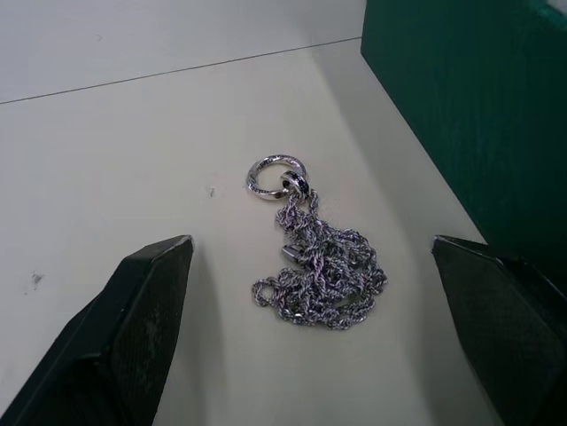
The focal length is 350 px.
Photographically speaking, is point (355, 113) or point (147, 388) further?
point (355, 113)

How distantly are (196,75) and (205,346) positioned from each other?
4.87 inches

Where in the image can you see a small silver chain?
(315, 276)

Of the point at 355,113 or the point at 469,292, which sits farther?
the point at 355,113

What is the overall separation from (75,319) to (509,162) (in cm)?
10.0

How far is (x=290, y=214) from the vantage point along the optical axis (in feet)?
0.36

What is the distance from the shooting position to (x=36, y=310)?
9.7cm

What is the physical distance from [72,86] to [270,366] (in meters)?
0.15

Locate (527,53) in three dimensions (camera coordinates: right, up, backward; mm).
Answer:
(52, 34, -73)

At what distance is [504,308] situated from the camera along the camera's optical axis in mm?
67

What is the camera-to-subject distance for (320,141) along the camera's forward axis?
133 mm

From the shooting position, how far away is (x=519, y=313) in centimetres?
6.3

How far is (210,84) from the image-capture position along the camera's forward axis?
15.8 centimetres

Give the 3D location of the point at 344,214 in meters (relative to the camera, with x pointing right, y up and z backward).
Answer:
(0.020, 0.000, -0.114)

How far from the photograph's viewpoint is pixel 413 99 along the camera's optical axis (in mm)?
126

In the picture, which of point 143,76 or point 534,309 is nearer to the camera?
point 534,309

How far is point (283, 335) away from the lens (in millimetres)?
95

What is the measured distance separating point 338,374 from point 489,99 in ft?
0.26
